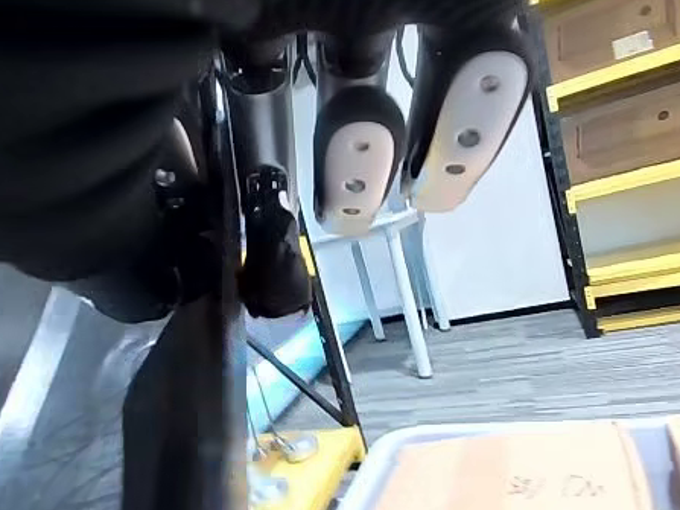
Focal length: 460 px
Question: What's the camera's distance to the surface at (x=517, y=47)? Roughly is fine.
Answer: 8 centimetres

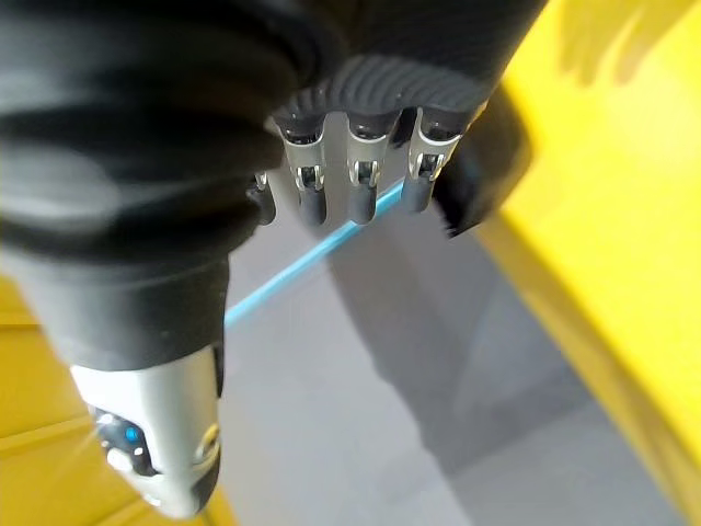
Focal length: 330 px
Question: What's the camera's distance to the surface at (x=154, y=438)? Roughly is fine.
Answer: 7 centimetres

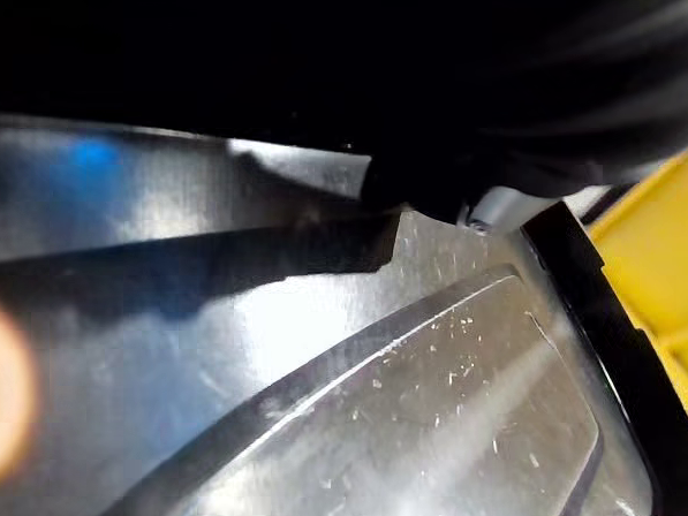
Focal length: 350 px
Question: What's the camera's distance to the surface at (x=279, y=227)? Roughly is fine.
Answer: 11 centimetres

